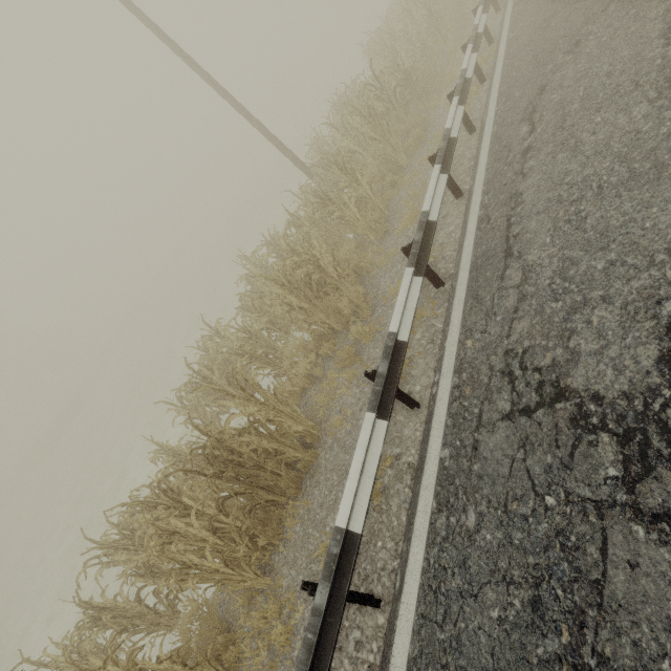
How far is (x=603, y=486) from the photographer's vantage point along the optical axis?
2.32 meters

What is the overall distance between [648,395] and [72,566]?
17951mm

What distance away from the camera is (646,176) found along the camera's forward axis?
3309 mm

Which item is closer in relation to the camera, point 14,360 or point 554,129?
point 554,129

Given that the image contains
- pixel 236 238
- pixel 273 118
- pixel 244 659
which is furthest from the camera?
pixel 273 118

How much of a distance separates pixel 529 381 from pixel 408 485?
1.66 meters

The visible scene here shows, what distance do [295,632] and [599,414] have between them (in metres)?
3.81

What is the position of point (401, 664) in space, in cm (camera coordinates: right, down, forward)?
(53, 263, 269)

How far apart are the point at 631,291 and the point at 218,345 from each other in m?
7.50

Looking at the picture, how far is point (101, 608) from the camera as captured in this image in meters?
5.13

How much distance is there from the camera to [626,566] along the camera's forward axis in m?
2.04

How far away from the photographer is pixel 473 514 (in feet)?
9.40

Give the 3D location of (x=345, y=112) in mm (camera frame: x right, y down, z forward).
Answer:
(258, -5764, 8680)

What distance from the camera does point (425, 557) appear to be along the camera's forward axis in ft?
9.80

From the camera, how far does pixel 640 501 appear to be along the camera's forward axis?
2148 mm

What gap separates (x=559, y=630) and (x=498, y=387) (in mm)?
1811

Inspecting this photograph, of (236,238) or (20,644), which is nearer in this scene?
(20,644)

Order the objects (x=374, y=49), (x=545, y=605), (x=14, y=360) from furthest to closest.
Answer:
(x=14, y=360) → (x=374, y=49) → (x=545, y=605)

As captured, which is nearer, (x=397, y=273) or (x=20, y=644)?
(x=397, y=273)
